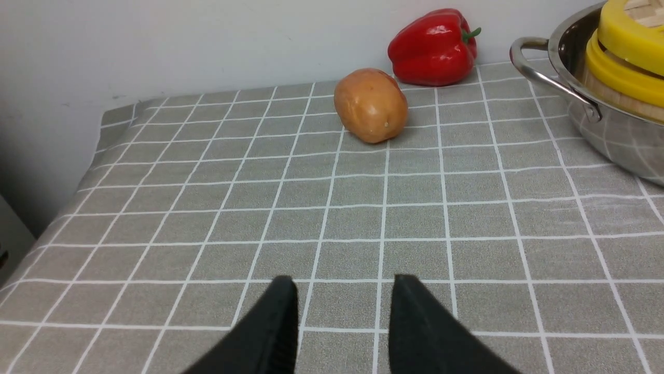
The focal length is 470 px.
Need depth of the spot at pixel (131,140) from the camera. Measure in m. Roughly 0.477 m from the viewpoint.
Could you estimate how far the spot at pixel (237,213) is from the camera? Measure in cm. Maybe 36.8 cm.
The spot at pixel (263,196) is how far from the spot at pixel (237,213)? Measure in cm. Looks like 2.6 cm.
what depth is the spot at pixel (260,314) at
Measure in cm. About 9.3 cm.
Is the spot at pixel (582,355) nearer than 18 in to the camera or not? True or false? True.
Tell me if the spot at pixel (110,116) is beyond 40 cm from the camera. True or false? True.
